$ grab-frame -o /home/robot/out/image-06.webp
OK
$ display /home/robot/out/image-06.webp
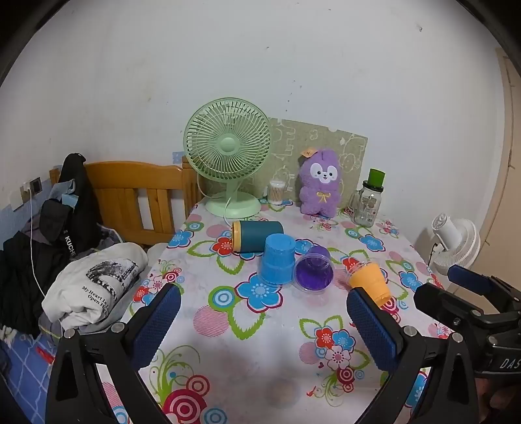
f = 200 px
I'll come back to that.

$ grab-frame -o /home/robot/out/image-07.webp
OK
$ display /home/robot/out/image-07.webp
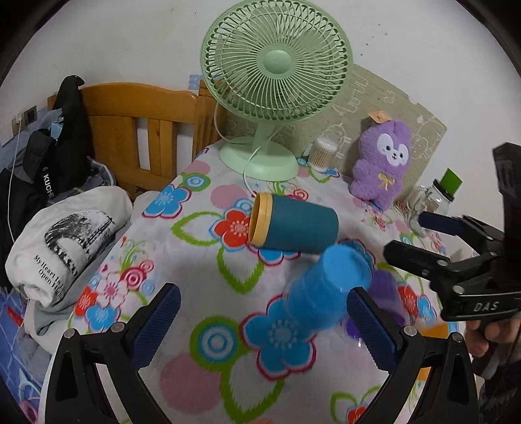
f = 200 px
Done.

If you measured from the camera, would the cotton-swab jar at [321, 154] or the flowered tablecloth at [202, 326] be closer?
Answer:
Of the cotton-swab jar at [321, 154] and the flowered tablecloth at [202, 326], the camera is closer to the flowered tablecloth.
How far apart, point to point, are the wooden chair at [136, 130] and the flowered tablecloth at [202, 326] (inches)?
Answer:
In the real scene, the wooden chair at [136, 130] and the flowered tablecloth at [202, 326] are separated by 24.7 inches, point to point.
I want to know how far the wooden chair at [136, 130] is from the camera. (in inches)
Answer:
The distance between the camera and the wooden chair at [136, 130] comes out to 19.5 inches.
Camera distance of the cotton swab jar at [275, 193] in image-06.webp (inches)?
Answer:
The cotton swab jar at [275, 193] in image-06.webp lies at roughly 26.1 inches from the camera.
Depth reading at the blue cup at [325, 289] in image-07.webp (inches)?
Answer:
From the lens, the blue cup at [325, 289] in image-07.webp is about 6.1 inches away.
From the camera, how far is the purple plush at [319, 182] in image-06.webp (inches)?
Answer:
The camera is separated from the purple plush at [319, 182] in image-06.webp by 23.4 inches.
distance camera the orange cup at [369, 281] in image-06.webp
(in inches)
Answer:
The estimated depth of the orange cup at [369, 281] in image-06.webp from the camera is 12.1 inches.
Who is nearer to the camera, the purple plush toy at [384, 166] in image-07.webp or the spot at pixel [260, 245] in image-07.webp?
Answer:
Between the purple plush toy at [384, 166] in image-07.webp and the spot at pixel [260, 245] in image-07.webp, the lens is nearest to the spot at pixel [260, 245] in image-07.webp.
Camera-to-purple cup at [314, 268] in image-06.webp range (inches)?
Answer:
The picture puts the purple cup at [314, 268] in image-06.webp at a depth of 13.8 inches.
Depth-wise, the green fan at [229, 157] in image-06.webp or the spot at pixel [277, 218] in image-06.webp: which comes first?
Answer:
Between the green fan at [229, 157] in image-06.webp and the spot at pixel [277, 218] in image-06.webp, the lens is nearest to the green fan at [229, 157] in image-06.webp.
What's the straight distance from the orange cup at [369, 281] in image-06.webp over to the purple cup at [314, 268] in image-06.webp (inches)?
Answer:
A string stretched from the orange cup at [369, 281] in image-06.webp to the purple cup at [314, 268] in image-06.webp would measure 4.2 inches.
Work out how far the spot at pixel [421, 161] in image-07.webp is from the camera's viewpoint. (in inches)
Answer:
Along the camera's viewing axis, the spot at pixel [421, 161] in image-07.webp is 16.1 inches out.
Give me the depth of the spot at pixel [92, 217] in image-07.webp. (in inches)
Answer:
Judging by eye, the spot at pixel [92, 217] in image-07.webp is 12.6 inches from the camera.
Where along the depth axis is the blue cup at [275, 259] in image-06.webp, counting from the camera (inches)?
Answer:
In camera coordinates, the blue cup at [275, 259] in image-06.webp has a depth of 13.1 inches.
